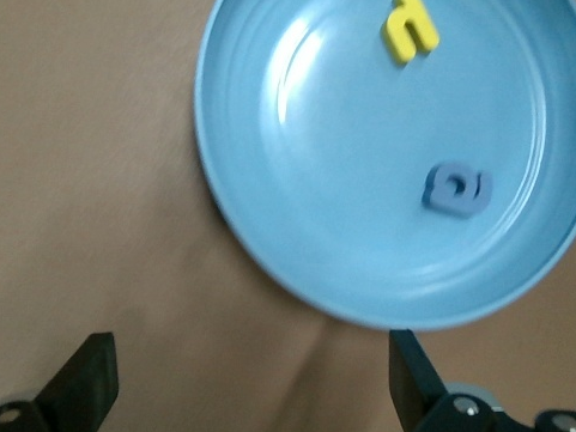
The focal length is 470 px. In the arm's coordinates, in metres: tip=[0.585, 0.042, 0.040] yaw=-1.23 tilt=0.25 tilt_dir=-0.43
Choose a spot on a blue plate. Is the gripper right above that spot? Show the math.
Blue plate: pixel (521, 263)
Going straight down, the gripper lands at: (241, 309)
Offset right in the picture ≈ 0.130 m
Offset up in the picture ≈ 0.017 m
Picture right, in the arm's axes = (cos(yaw), sin(yaw)) = (cos(-1.23), sin(-1.23)) = (0.334, -0.942)
Picture up, in the arm's axes = (-sin(yaw), cos(yaw)) = (0.942, 0.334)
Move = offset right × picture right + offset up × picture up = 0.130 × (0.334, -0.942) + 0.017 × (0.942, 0.334) = (0.059, -0.117) m
Goal = tip + move = (0.585, 0.042) + (0.059, -0.117) = (0.644, -0.075) m
Distance to move = √(0.059² + (-0.117)²) = 0.131 m
Lined up (within 0.02 m)? 0.131 ≥ 0.02, so no
